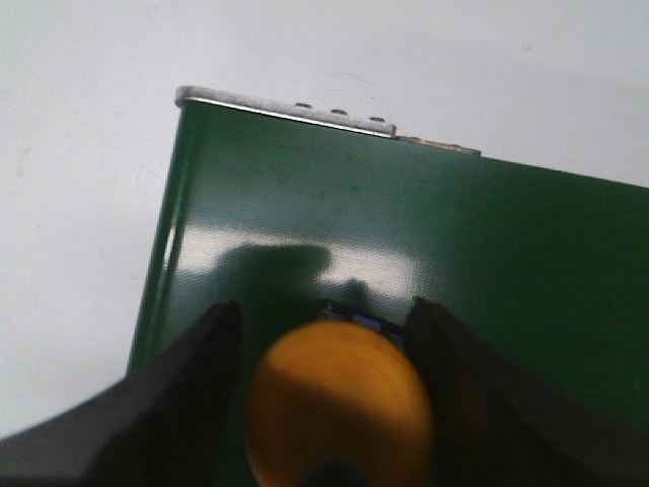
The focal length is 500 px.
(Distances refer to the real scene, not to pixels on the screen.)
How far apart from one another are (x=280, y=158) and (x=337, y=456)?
0.109 metres

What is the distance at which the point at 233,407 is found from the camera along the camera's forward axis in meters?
0.169

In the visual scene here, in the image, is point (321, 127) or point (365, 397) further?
point (321, 127)

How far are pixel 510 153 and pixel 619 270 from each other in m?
0.091

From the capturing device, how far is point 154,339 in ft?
0.563

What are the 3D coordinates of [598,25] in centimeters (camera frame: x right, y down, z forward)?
(14.8, -10.5, 27.1)

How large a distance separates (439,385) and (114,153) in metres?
0.200

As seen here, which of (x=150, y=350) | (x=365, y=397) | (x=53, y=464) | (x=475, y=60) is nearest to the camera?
(x=53, y=464)

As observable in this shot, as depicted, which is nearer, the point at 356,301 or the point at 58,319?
the point at 356,301

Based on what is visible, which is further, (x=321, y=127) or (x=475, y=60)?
(x=475, y=60)

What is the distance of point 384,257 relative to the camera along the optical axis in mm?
180

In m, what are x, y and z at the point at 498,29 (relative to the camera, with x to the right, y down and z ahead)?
(0.092, -0.101, 0.266)

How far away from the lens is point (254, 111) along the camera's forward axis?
0.180 meters

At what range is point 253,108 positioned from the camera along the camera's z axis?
18.0 cm

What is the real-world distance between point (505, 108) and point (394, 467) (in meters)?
0.211

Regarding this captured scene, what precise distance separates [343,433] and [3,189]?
21.8cm

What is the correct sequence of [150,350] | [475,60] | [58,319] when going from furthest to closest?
[475,60] → [58,319] → [150,350]

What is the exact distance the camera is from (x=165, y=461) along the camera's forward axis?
7.8cm

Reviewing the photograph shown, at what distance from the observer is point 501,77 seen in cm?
26.3

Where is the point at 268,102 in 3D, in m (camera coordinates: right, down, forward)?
(-0.021, -0.043, 0.181)

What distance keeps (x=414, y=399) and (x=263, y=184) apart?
99mm

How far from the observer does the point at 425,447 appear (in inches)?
4.03

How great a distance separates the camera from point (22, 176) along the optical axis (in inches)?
9.46
